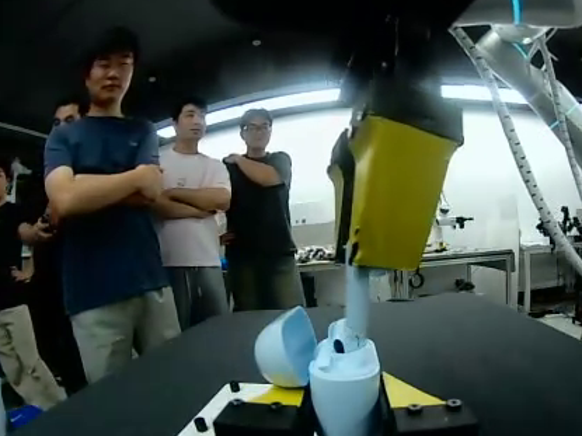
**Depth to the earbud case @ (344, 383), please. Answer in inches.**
Roughly 3.1 in from the viewpoint.

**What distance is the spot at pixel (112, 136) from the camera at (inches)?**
Somewhere near 29.9 in.

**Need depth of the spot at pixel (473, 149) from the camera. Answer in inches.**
Depth: 109.2 in.

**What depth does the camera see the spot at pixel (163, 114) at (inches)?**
About 140.8 in.

